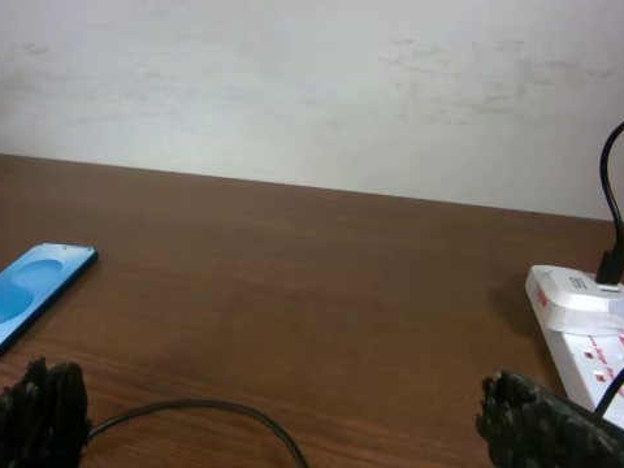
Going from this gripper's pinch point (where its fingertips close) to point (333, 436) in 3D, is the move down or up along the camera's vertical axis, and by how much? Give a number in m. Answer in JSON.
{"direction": "down", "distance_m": 0.098}

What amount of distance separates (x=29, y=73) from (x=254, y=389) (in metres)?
0.630

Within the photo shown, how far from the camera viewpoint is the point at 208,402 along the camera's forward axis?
0.959 feet

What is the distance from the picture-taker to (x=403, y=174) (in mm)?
606

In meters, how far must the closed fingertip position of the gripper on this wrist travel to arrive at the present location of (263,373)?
0.237

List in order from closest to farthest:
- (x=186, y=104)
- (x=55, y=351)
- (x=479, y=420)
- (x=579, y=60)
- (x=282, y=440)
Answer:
(x=282, y=440)
(x=479, y=420)
(x=55, y=351)
(x=579, y=60)
(x=186, y=104)

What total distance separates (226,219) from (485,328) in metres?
0.321

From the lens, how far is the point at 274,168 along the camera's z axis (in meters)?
0.635

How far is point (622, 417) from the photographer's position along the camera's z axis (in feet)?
0.893

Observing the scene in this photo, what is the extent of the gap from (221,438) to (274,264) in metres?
0.207

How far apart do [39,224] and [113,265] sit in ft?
0.498

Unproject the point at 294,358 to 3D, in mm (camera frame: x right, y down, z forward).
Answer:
(-14, 98, 334)

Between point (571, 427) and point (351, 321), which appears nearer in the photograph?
point (571, 427)

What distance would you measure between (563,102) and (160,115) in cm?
54.6

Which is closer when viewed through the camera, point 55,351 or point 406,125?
point 55,351

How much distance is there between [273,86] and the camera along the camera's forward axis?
0.578 meters

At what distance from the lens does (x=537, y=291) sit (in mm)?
373

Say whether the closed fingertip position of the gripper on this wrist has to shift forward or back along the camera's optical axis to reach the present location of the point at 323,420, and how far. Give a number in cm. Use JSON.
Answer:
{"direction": "forward", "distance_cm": 19.1}

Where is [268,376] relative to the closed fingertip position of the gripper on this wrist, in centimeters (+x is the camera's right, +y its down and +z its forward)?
(-2.8, 7.3, 22.1)

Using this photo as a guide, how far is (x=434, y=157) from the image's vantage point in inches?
23.12

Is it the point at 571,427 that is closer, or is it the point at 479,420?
the point at 571,427

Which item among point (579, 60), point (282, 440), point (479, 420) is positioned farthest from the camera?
point (579, 60)

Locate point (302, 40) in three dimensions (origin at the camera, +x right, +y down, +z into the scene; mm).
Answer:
(-13, -250, 544)

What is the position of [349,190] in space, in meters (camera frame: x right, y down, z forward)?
(0.054, -0.065, 0.632)

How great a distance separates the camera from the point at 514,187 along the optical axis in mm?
589

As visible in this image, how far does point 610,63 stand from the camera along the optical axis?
501 millimetres

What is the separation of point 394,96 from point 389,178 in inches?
4.51
